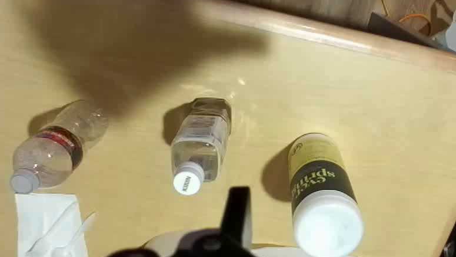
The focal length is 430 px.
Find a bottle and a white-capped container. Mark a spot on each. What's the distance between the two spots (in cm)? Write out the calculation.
Bottle: pixel (50, 153), depth: about 52.6 cm
White-capped container: pixel (327, 221), depth: about 51.2 cm
Gap across the image: about 34.6 cm
Depth gap = 52.6 - 51.2 = 1.4 cm
Total distance = sqrt(gap across the image^2 + depth gap^2) = sqrt(34.6^2 + 1.4^2) = 34.6 cm
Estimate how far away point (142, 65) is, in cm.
64.1
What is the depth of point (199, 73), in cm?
64.9
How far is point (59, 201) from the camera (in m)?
0.74
